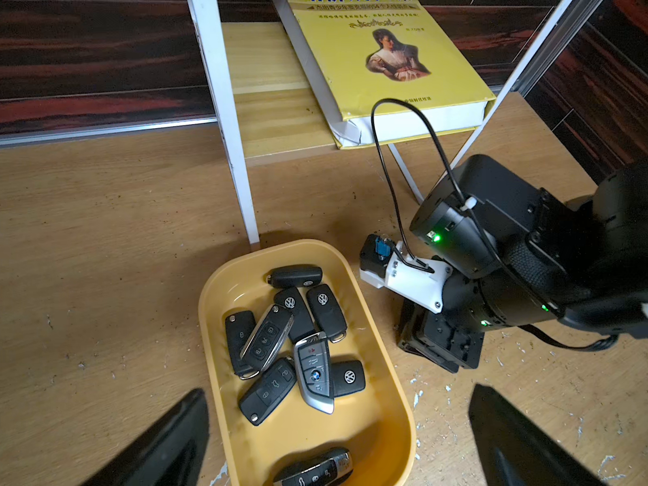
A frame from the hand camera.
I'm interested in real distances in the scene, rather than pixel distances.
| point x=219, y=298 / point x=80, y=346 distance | 15 cm |
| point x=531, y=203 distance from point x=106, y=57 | 51 cm |
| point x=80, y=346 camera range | 31 cm |
